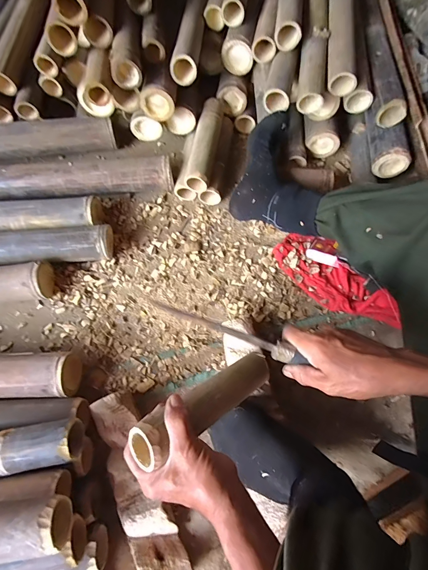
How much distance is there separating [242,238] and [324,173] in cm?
23.9

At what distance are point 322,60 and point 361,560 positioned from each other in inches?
31.11

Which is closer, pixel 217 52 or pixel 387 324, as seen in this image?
pixel 387 324

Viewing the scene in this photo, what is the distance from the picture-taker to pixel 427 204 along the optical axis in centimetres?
45.7

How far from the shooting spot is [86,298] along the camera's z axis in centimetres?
63.4

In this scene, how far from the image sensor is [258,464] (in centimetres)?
44.4

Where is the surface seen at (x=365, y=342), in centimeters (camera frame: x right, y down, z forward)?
(18.3, 7.0, 36.6)

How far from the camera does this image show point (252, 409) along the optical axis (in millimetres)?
491

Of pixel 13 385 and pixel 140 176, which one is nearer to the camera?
pixel 13 385

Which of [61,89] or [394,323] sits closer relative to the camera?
[394,323]

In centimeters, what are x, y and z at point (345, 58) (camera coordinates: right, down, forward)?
(26.1, -45.0, 59.9)

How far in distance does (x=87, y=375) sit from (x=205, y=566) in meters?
0.364

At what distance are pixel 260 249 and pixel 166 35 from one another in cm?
62.4

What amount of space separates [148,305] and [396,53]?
0.777 meters

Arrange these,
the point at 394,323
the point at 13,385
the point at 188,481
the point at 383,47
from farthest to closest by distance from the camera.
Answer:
the point at 383,47, the point at 394,323, the point at 13,385, the point at 188,481

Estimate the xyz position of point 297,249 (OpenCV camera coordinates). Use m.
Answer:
(0.182, -0.077, 0.664)

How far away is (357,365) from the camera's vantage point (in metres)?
0.340

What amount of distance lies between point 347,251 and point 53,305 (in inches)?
23.20

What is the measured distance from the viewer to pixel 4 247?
601 millimetres

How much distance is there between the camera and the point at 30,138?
0.690 meters

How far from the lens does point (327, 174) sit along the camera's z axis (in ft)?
2.254

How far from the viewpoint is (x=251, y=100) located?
0.758 m

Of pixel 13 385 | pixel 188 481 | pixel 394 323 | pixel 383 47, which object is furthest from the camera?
pixel 383 47
